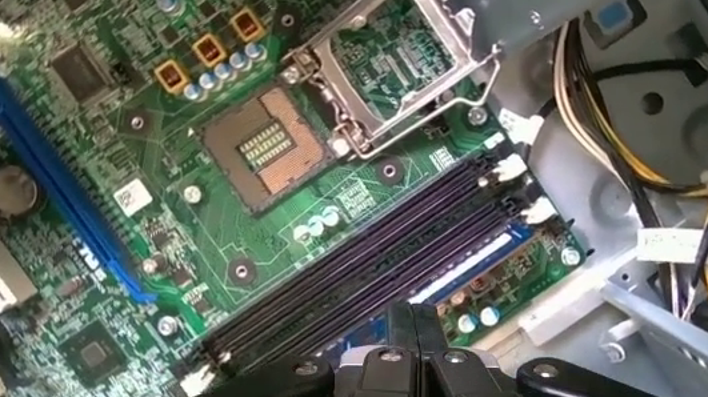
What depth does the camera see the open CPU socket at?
roughly 21.8 centimeters
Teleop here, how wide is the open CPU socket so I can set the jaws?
roughly 4.0 centimeters
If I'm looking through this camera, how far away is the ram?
roughly 19.6 centimeters
